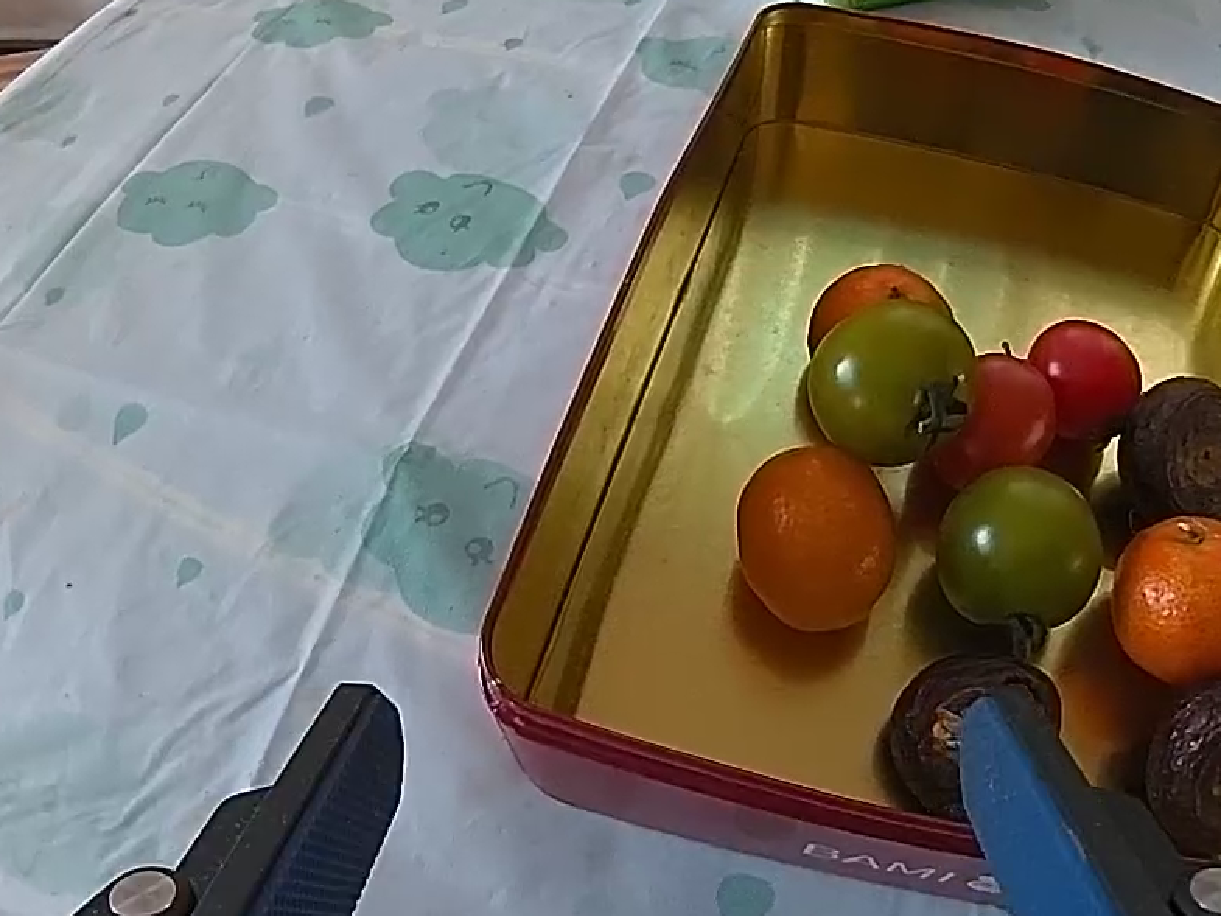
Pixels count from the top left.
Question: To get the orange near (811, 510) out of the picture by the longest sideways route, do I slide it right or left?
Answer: left

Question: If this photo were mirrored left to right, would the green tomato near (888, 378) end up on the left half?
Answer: yes

